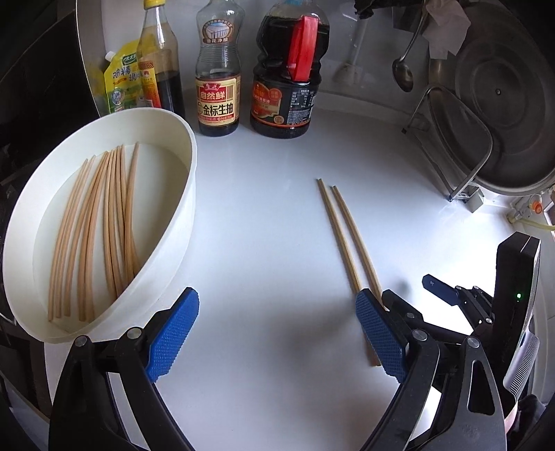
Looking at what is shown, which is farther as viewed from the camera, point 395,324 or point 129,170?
point 129,170

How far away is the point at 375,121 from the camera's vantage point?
0.412 m

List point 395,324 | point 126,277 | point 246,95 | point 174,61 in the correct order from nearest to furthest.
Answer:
point 395,324, point 126,277, point 174,61, point 246,95

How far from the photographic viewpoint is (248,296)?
193 millimetres

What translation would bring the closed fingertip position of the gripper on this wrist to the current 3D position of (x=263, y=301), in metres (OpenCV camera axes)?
(-0.013, 0.031, 0.062)

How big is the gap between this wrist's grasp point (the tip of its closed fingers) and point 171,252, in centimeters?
8.1

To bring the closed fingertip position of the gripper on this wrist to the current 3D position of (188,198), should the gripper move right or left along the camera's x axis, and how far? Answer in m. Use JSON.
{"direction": "left", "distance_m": 0.067}

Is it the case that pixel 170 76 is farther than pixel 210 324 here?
Yes

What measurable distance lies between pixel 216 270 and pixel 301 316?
0.308 feet

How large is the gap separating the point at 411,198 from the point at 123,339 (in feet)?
1.244

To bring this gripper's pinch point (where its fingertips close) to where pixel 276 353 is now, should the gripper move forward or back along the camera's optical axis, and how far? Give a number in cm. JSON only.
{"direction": "forward", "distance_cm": 3.9}

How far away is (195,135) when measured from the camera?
0.993ft

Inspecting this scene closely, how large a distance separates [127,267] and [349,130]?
0.414 m

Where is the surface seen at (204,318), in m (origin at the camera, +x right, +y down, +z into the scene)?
(-0.067, 0.080, 0.177)

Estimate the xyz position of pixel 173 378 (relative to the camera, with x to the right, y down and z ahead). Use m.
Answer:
(-0.094, 0.133, 0.142)

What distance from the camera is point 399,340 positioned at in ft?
0.219

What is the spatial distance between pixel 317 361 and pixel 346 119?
0.433 meters

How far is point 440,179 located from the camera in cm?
34.7

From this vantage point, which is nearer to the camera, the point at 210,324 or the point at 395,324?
the point at 395,324

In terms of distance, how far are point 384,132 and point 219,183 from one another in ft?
1.221

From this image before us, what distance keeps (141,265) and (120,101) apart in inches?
13.79

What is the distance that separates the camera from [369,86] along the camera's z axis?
0.350 meters

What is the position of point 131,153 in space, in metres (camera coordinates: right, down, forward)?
(-0.206, -0.111, 0.235)

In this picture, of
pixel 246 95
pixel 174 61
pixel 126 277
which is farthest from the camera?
pixel 246 95

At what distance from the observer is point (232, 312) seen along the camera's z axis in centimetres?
18.3

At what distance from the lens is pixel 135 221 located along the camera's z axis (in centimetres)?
18.7

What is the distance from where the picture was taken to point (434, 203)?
0.303 metres
